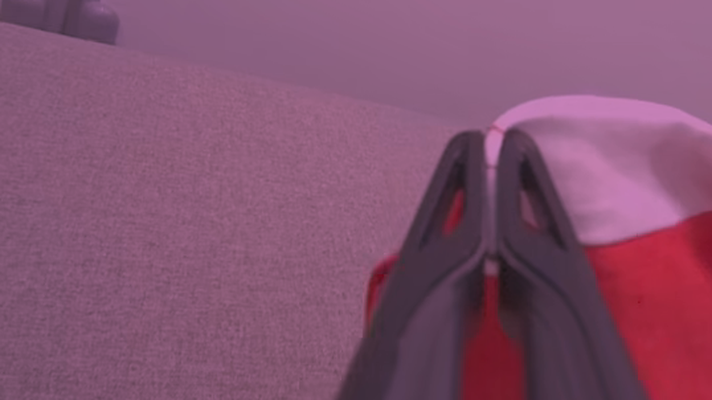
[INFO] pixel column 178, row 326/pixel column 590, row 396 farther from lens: pixel column 178, row 326
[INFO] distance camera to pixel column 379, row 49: 76.3 centimeters
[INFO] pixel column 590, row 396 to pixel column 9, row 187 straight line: 28.2 centimeters
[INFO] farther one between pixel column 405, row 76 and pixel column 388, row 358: pixel column 405, row 76
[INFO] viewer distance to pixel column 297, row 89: 44.7 centimeters
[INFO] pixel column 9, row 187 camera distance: 29.0 centimeters
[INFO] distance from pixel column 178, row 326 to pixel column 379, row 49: 55.9 centimeters
